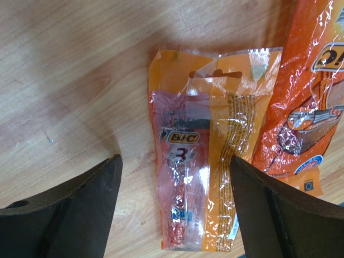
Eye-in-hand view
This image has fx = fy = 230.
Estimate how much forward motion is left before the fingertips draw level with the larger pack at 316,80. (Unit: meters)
0.024 m.
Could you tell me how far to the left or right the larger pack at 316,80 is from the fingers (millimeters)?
Right 78 mm.
